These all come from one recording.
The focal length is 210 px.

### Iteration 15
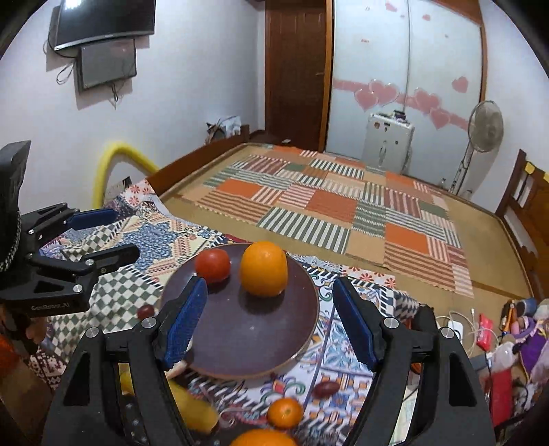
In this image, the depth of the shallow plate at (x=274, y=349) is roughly 7.8 inches.
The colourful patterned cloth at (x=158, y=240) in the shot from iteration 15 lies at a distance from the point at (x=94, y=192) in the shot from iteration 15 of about 43.5 inches.
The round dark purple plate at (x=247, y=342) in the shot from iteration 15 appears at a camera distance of 8.3 inches.

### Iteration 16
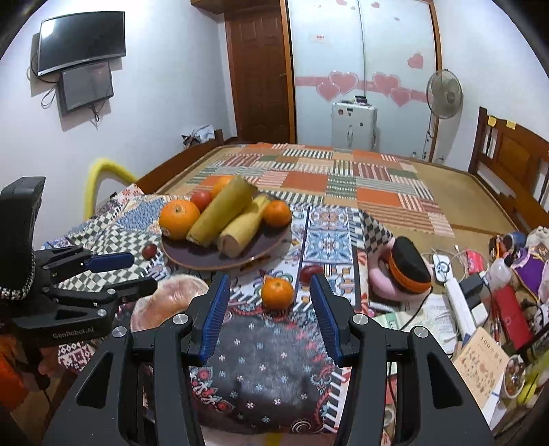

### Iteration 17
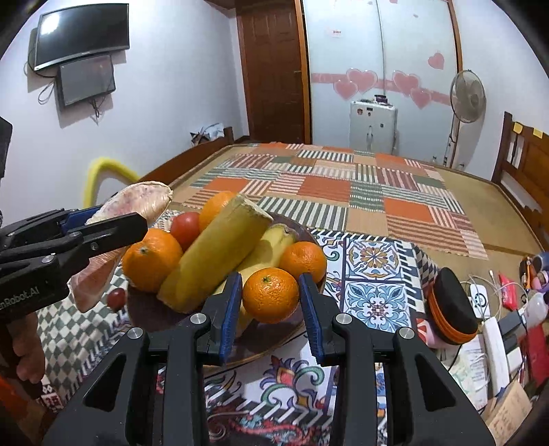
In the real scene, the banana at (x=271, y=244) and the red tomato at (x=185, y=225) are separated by 3.7 inches, point to point.
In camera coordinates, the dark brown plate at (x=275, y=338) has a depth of 5.2 inches.
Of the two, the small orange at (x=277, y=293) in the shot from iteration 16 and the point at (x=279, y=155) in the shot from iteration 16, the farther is the point at (x=279, y=155) in the shot from iteration 16.
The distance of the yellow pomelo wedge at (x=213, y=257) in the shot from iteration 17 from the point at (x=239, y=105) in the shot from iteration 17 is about 115.2 inches.
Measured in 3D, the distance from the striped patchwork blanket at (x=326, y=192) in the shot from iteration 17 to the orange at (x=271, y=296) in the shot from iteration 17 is 26.1 inches.
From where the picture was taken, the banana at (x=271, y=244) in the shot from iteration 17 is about 7.1 inches away.
